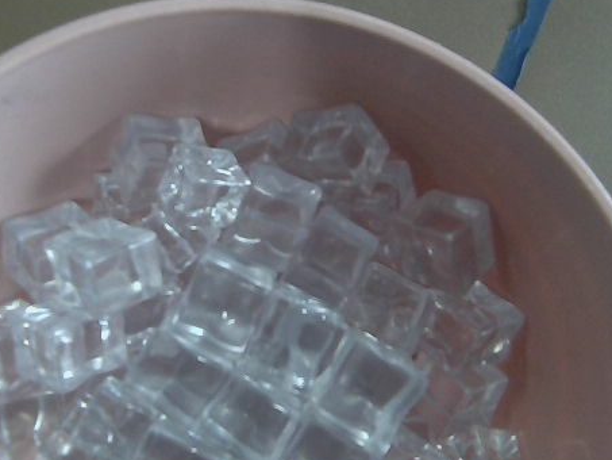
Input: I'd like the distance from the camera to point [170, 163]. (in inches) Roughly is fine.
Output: 7 inches.
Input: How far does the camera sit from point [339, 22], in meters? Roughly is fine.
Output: 0.14 meters.
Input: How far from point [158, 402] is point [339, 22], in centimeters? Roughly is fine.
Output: 11 centimeters.
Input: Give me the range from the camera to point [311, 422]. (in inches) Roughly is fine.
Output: 7 inches.
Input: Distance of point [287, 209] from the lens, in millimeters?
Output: 184 millimeters.
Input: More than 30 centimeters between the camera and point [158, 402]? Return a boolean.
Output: False
